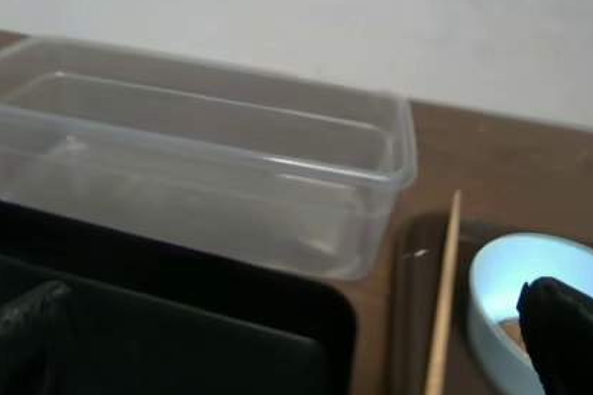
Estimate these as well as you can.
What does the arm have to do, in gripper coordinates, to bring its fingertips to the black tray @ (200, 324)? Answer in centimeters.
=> 6.0 left; 15.4 down; 13.4 forward
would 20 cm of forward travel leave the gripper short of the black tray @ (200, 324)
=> no
